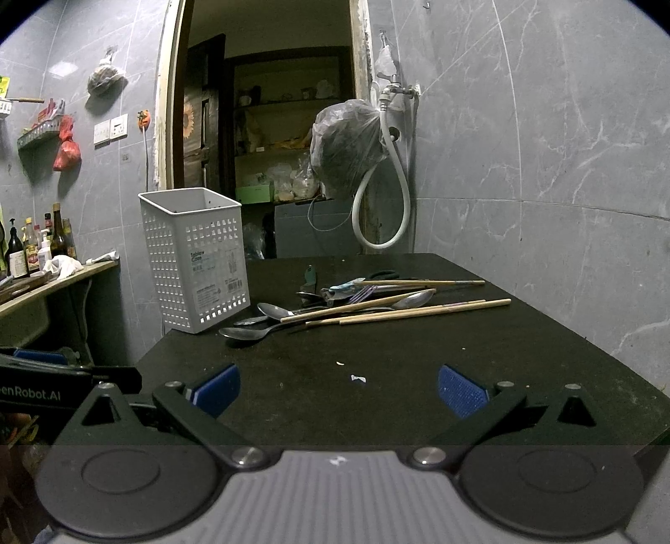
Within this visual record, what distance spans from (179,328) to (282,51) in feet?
7.59

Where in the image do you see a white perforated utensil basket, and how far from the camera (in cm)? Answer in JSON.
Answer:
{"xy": [197, 260], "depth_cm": 33.4}

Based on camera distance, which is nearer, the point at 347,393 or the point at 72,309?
the point at 347,393

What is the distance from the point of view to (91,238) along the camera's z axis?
3.091ft

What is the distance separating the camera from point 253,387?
24.0 cm

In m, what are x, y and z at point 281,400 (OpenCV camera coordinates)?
(-0.044, 0.082, 0.222)

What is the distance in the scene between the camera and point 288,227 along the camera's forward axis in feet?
4.50

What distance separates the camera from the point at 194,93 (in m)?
1.50

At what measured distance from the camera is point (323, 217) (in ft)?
4.36

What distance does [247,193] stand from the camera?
6.762ft

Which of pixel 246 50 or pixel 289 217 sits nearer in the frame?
pixel 289 217

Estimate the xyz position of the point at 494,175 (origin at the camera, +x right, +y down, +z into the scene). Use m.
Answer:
(0.261, -0.195, 0.453)

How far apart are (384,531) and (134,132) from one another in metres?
1.29

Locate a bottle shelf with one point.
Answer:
(38,251)

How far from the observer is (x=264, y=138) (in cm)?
205.3

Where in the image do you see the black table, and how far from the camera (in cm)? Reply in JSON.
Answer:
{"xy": [398, 377], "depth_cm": 24.7}

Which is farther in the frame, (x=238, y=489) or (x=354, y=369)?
(x=354, y=369)

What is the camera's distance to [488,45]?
1.176 ft

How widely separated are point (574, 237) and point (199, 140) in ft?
6.29

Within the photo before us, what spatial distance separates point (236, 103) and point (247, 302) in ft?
7.19
